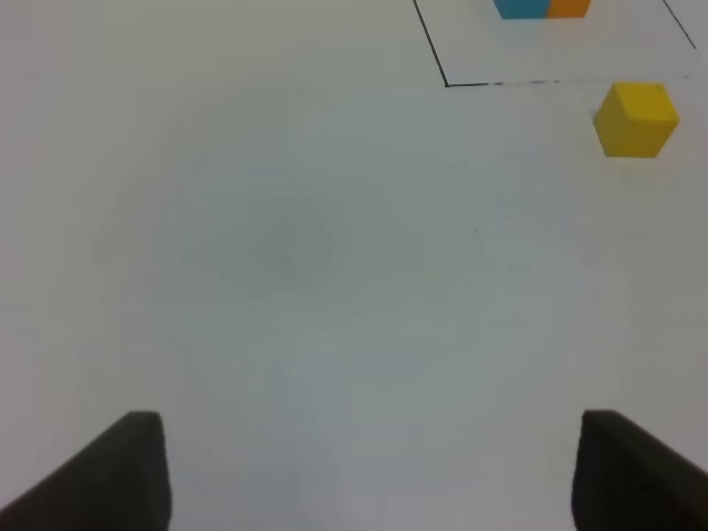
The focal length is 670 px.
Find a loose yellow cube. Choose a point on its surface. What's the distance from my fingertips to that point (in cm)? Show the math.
Where the fingertips would meet: at (378, 433), depth ≈ 12.4 cm
Loose yellow cube: at (635, 118), depth ≈ 47.7 cm
Ahead = object depth - fingertip depth = 47.7 - 12.4 = 35.3 cm
Right of the fingertips ≈ 19.1 cm
Down from the fingertips ≈ -13.6 cm
Total distance = √(ahead² + right² + down²) = √(35.3² + 19.1² + (-13.6)²) = 42.4 cm
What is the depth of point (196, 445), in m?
0.337
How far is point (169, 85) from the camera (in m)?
0.487
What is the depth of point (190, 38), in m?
0.521
